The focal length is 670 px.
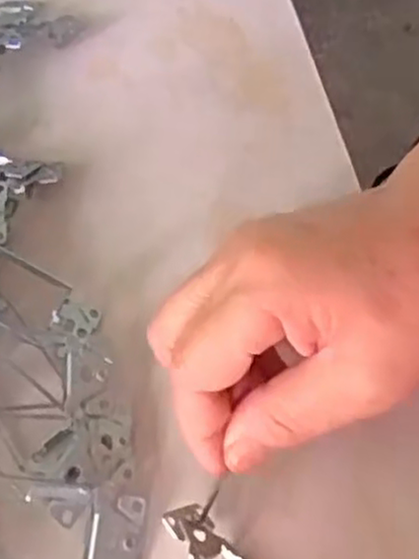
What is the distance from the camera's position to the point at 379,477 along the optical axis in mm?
297

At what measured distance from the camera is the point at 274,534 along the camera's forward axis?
0.949 ft

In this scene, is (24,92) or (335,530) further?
(24,92)

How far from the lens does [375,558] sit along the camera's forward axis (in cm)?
28.8

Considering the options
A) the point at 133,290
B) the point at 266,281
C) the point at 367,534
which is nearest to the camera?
the point at 266,281

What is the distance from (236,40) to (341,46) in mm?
1015

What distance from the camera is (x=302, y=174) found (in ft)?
1.19

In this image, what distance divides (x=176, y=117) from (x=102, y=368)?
0.16 meters

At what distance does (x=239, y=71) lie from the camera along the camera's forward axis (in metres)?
0.40

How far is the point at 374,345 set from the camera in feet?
0.78

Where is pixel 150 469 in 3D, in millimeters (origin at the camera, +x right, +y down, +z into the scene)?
(-26, 77, 298)

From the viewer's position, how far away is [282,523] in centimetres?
29.1

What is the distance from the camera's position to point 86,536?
11.15 inches

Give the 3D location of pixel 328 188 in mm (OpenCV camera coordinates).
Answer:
(62, -48, 355)

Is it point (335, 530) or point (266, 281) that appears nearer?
point (266, 281)

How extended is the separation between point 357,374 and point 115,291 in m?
0.14

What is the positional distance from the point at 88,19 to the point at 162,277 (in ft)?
0.62

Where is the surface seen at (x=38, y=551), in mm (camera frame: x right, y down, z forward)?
(-69, 106, 286)

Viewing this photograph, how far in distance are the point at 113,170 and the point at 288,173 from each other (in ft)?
0.31

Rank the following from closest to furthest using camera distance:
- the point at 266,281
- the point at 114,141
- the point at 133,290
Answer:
the point at 266,281 < the point at 133,290 < the point at 114,141

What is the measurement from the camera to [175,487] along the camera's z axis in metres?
0.29

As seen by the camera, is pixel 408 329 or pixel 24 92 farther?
pixel 24 92
